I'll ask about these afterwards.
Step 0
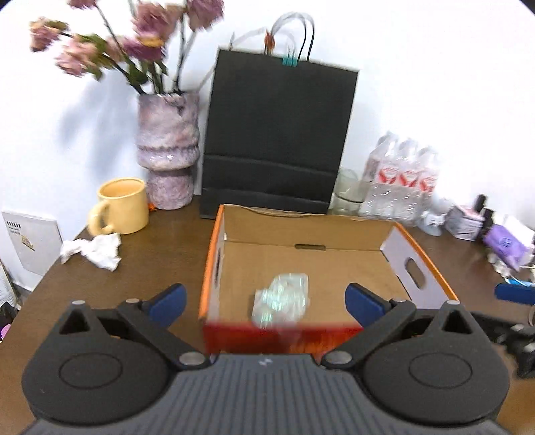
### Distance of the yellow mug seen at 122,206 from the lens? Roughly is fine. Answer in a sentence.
The z-distance from the camera to the yellow mug seen at 122,206 is 39 centimetres.

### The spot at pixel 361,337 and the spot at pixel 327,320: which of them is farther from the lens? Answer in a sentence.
Of the spot at pixel 361,337 and the spot at pixel 327,320, the one farther from the camera is the spot at pixel 327,320.

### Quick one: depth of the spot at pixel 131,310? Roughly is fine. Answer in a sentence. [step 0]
Along the camera's viewing axis, the spot at pixel 131,310 is 8 centimetres out.

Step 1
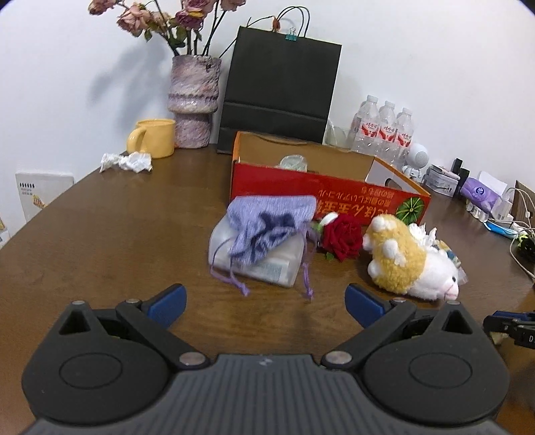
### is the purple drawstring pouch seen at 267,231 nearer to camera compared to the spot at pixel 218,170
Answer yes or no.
Yes

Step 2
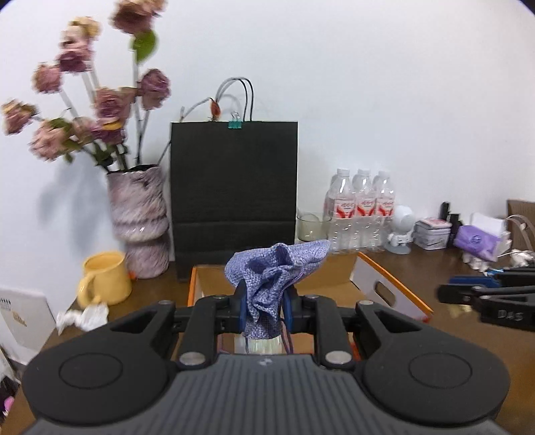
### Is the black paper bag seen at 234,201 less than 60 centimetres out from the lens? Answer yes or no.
Yes

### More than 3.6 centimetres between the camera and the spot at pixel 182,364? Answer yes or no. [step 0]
Yes

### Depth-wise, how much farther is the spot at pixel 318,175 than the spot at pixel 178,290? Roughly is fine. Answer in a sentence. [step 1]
Taking the spot at pixel 178,290 as the reference, the spot at pixel 318,175 is farther away by 19 centimetres.

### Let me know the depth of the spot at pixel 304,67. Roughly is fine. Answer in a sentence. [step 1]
The spot at pixel 304,67 is at a depth of 51 centimetres.

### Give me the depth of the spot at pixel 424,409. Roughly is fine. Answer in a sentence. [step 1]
The camera is separated from the spot at pixel 424,409 by 3 centimetres.

